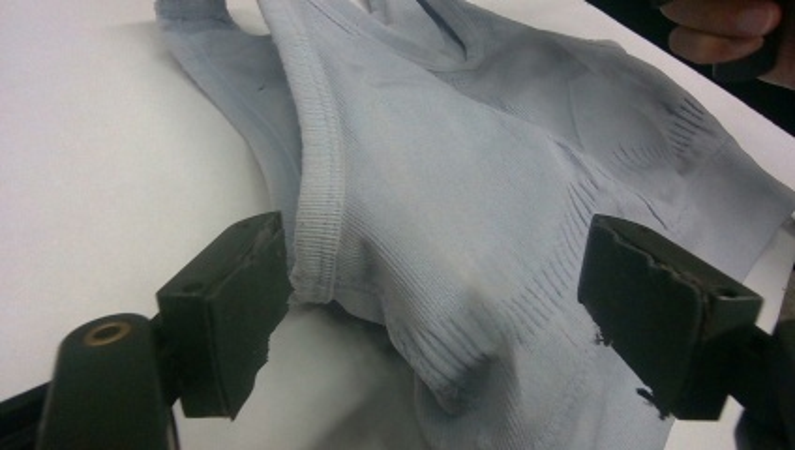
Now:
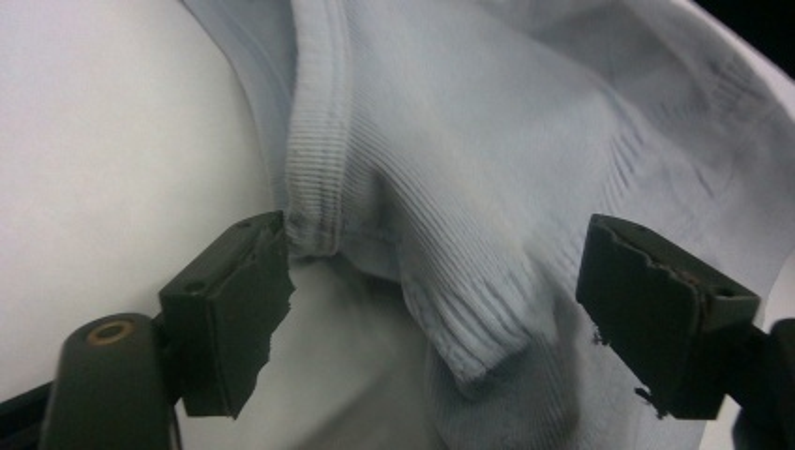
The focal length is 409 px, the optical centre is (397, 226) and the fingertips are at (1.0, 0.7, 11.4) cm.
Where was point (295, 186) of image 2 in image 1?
[301, 250]
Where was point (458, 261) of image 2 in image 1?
[429, 305]
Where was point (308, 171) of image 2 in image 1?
[311, 238]
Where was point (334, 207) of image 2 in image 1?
[331, 266]
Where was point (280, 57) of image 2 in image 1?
[288, 137]
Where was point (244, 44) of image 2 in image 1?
[258, 127]
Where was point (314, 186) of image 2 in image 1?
[315, 250]
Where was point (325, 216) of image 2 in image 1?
[323, 273]
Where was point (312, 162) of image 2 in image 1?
[315, 231]
